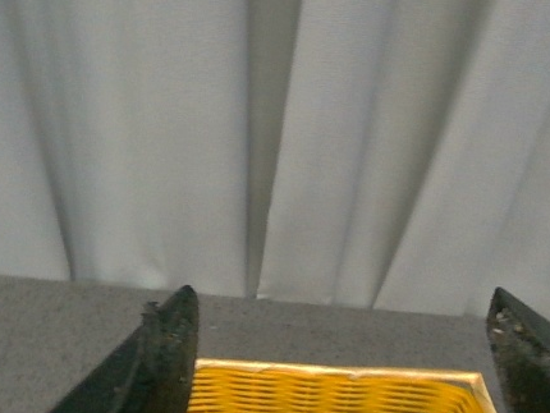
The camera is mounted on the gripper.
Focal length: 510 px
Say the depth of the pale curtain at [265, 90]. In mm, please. 416 mm
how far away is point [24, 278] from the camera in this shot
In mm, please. 543 mm
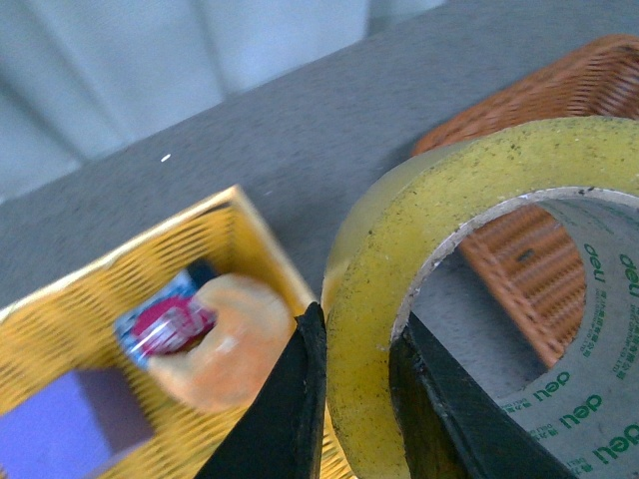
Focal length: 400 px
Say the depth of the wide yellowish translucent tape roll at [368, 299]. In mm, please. 87 mm
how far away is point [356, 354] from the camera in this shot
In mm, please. 89 mm
